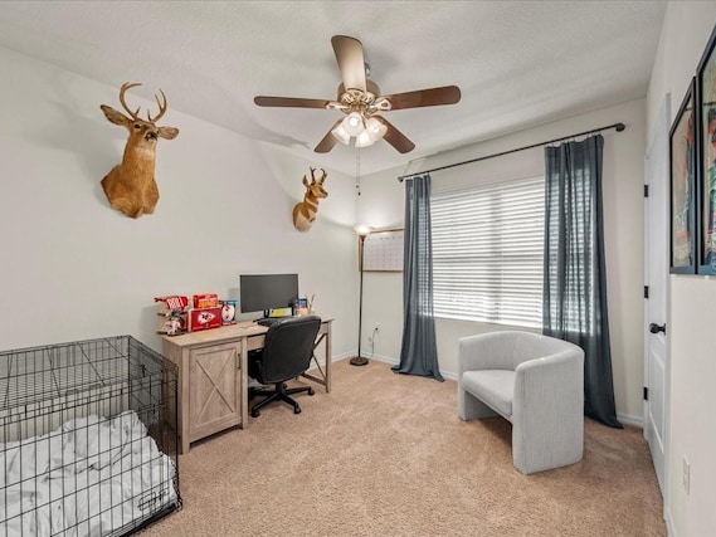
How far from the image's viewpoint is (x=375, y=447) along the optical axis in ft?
7.20

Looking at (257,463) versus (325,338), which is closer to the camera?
(257,463)

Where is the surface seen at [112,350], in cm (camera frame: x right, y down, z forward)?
(-182, 61, 242)

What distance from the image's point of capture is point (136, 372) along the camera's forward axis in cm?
241

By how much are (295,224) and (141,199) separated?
1.52 meters

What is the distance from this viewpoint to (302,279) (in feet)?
12.3

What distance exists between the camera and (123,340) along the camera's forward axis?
246cm

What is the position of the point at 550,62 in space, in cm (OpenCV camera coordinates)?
(127, -136, 198)

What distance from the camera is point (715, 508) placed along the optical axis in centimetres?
87

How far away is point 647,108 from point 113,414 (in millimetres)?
4630

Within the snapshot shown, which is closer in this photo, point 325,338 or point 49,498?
point 49,498

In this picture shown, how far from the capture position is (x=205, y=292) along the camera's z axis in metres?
2.95

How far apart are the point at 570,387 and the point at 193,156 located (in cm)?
346

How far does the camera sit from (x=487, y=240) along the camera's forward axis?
10.6ft

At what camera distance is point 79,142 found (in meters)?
2.30

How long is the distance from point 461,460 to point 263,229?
276 centimetres

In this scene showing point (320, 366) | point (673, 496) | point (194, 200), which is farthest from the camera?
point (320, 366)

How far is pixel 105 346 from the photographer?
2.40 m

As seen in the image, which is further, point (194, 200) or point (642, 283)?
point (194, 200)

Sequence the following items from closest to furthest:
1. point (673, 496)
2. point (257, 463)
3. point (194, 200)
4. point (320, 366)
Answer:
1. point (673, 496)
2. point (257, 463)
3. point (194, 200)
4. point (320, 366)

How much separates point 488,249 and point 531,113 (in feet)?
4.26

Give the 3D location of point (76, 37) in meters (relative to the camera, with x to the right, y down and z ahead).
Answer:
(-1.66, -1.37, 1.93)

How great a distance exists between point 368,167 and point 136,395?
11.0ft
